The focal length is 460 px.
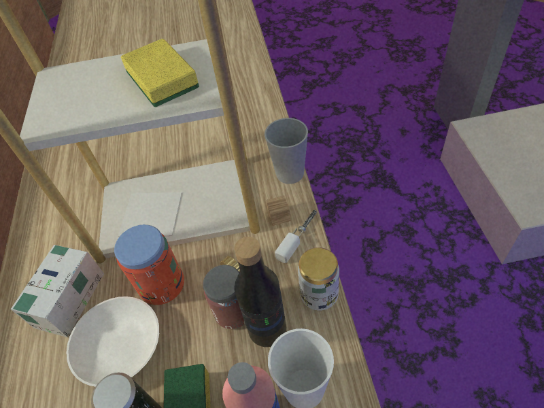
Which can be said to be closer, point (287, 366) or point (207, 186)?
point (287, 366)

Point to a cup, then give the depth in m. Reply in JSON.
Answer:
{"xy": [301, 366], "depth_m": 0.656}

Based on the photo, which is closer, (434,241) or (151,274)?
(151,274)

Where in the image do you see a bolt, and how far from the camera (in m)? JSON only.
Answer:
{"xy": [307, 222], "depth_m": 0.816}

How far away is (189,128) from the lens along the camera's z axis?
1.023 meters

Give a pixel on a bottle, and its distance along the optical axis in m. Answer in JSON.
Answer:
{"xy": [249, 388], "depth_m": 0.486}

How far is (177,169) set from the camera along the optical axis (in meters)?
0.945

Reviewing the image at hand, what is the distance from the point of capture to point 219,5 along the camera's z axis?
4.442 feet

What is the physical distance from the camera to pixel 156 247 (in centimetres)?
66.9

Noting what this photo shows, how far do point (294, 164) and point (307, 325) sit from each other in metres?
0.295

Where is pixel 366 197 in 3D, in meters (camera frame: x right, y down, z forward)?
(0.415, -0.028, 1.993)

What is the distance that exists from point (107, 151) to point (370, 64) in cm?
195.4

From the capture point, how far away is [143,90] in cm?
63.0

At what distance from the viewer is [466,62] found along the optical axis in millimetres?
1905

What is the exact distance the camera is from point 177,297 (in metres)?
0.760

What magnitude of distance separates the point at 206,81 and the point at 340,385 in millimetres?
471

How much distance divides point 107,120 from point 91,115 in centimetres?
2.8

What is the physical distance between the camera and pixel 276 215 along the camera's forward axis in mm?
812

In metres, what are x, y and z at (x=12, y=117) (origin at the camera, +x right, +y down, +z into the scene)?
(-0.698, -0.233, 1.227)

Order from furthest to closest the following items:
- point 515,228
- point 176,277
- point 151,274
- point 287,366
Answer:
point 515,228, point 176,277, point 151,274, point 287,366
